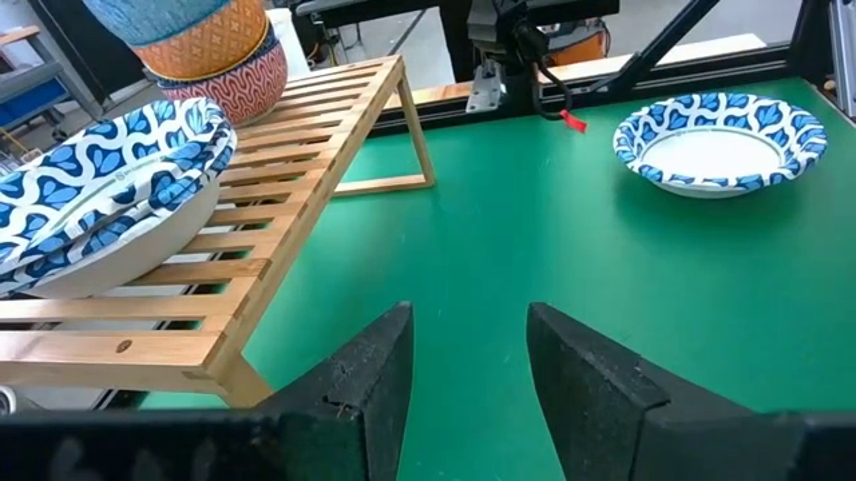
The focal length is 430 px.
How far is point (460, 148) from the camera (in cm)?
65.6
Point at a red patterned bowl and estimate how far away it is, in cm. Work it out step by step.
Location: (245, 88)
Endpoints: (223, 73), (241, 124)
Apparent size = sqrt((241 - 223)^2 + (124 - 73)^2) = 54 px
Real size: about 4.8 cm
Depth = focal length * real size / apparent size = 430 * 4.8 / 54 = 38.2 cm
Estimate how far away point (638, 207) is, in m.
0.462
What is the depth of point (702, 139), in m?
0.507
